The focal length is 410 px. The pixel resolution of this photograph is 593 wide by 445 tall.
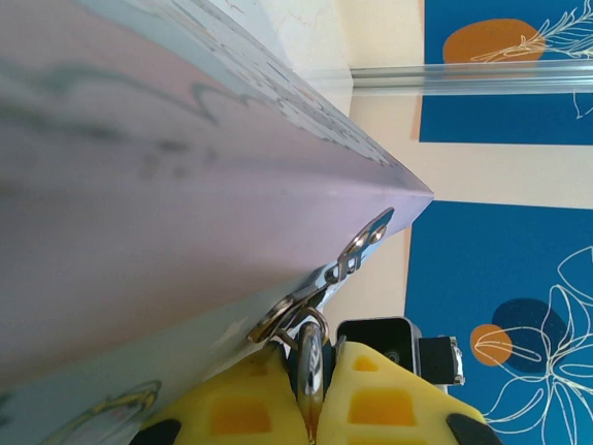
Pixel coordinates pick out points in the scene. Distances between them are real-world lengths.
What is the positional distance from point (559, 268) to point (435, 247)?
0.19 m

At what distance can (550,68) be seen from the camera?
0.68m

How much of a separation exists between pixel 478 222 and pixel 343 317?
0.28m

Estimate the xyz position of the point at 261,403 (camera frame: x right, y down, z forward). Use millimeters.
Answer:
(-6, 31, 70)

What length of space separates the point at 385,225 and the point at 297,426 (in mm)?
68

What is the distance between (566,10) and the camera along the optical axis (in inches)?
22.55

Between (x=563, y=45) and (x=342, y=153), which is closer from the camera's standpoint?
(x=342, y=153)

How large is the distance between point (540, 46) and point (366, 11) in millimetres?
294

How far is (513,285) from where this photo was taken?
0.63 meters

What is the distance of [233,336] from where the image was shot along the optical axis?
79 mm

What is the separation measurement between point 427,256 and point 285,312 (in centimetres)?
63.3

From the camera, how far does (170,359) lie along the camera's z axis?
0.07 metres

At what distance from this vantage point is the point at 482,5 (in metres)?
0.59

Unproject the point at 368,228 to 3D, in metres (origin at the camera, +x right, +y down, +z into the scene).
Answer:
(0.019, 0.002, 0.107)

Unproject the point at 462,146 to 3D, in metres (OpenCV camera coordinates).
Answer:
(0.297, -0.137, 0.715)

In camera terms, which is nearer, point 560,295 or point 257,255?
point 257,255

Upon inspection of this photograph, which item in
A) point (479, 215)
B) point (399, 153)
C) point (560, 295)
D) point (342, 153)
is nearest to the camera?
point (342, 153)

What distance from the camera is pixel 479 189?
0.69 metres

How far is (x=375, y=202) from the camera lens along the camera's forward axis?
0.329 ft

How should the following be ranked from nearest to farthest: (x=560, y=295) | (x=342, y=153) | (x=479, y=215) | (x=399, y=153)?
(x=342, y=153) → (x=560, y=295) → (x=479, y=215) → (x=399, y=153)

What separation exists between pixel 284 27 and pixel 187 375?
40.9cm

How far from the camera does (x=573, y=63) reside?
663mm
